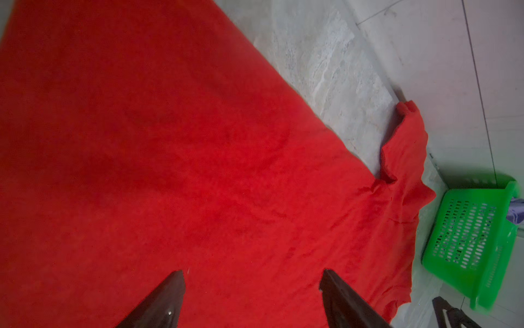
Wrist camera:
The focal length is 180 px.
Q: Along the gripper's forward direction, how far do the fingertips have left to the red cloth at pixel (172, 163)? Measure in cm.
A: Roughly 6.0 centimetres.
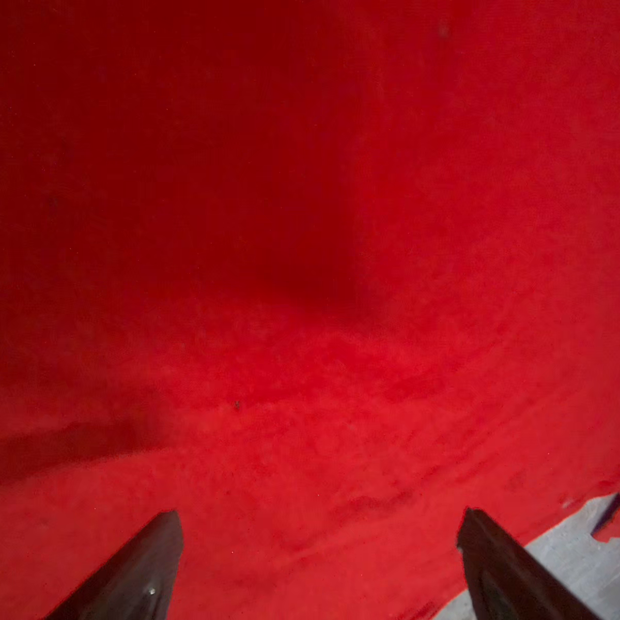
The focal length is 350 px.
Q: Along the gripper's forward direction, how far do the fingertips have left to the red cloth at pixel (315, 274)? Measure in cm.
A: Roughly 4.6 centimetres.
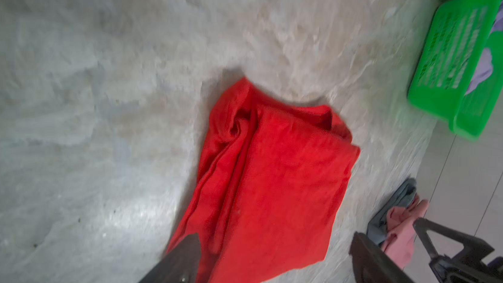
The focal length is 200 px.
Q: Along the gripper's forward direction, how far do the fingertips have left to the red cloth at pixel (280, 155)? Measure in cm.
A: Roughly 13.0 centimetres.
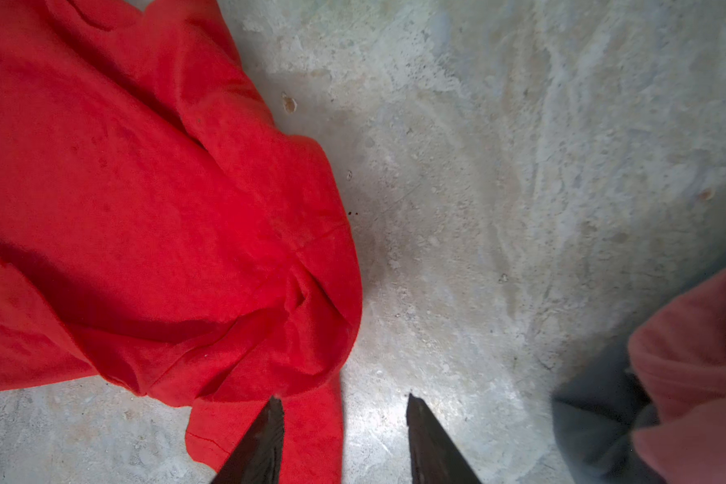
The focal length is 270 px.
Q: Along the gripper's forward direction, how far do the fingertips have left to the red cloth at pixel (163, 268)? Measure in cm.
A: Roughly 10.3 centimetres.
